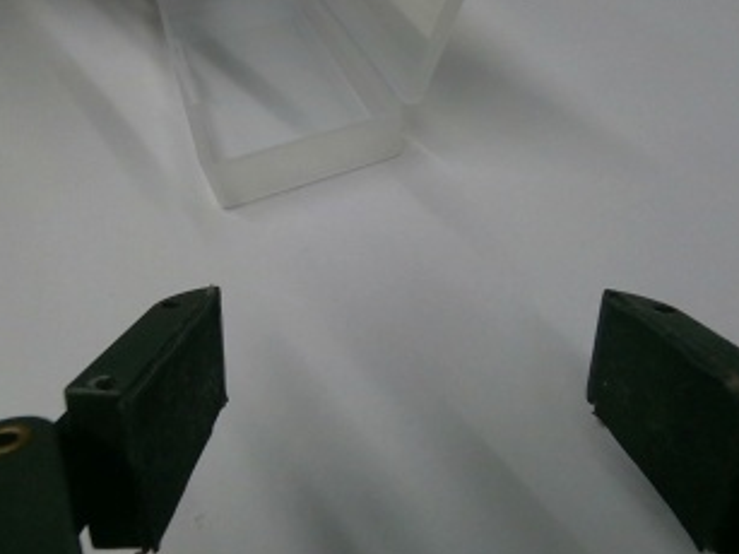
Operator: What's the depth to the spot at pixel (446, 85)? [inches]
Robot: Around 8.5 inches
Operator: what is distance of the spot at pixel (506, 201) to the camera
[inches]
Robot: Around 6.8 inches
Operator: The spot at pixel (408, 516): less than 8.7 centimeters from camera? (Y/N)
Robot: N
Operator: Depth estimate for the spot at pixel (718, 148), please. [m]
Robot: Around 0.181 meters
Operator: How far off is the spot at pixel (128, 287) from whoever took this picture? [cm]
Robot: Around 16.3 centimeters
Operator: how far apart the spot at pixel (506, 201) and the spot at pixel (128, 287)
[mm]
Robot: Around 125 millimeters
